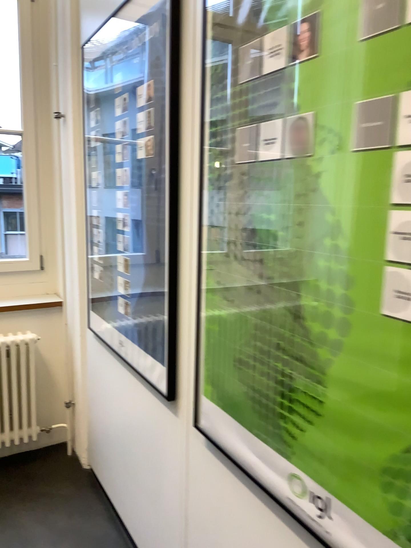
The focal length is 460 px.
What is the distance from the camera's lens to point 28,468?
2.47 metres

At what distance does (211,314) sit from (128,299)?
603 mm

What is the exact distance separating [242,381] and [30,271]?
1.99 m

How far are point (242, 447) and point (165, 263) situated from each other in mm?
591

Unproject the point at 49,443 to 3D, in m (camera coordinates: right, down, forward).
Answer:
(-0.91, 1.03, 2.67)

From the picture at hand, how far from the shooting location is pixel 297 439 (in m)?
0.90

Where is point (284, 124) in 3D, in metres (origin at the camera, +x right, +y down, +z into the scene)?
(0.15, -0.28, 0.87)

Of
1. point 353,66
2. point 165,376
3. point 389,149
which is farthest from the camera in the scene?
point 165,376

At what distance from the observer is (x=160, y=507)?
1632mm

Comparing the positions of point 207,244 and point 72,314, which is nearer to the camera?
point 207,244

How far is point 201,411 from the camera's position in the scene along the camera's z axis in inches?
51.0

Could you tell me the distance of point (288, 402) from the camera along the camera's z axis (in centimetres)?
91

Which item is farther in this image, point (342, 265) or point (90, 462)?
point (90, 462)

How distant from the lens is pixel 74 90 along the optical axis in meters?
2.10

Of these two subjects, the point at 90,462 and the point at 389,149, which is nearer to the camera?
the point at 389,149

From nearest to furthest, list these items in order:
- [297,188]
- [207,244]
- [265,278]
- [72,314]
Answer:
[297,188] < [265,278] < [207,244] < [72,314]

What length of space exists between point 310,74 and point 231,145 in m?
0.28

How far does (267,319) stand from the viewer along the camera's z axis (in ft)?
3.16

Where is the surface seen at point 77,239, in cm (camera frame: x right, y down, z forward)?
(-60, -13, 214)

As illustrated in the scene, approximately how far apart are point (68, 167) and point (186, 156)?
1033mm

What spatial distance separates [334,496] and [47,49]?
103 inches

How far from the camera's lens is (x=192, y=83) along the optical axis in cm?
122

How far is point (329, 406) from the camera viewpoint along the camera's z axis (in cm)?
81
